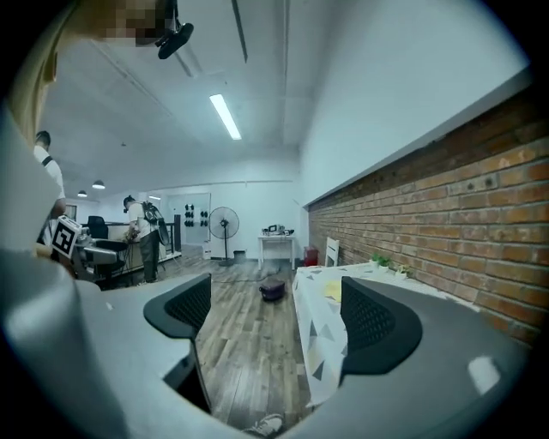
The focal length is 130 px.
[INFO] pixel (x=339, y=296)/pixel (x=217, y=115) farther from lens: pixel (x=217, y=115)
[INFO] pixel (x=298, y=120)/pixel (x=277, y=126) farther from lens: pixel (x=277, y=126)
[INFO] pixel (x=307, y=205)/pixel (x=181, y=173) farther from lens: pixel (x=181, y=173)
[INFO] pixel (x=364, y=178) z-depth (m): 1.0
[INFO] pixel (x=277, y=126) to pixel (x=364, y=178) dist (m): 2.5
